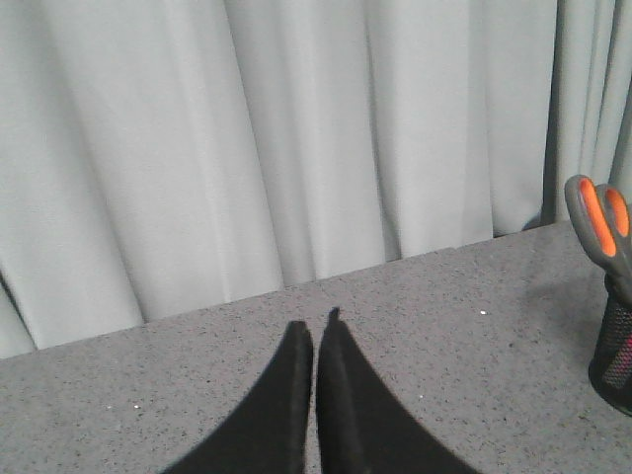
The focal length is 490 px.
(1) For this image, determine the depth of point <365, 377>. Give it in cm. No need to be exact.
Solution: 9 cm.
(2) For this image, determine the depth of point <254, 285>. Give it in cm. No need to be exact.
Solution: 55 cm.
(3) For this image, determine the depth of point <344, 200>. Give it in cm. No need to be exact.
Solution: 54 cm.
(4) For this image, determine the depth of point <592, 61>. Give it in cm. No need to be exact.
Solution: 57 cm.
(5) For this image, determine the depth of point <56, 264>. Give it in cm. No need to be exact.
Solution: 47 cm.
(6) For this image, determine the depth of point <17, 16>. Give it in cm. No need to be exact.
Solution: 39 cm.
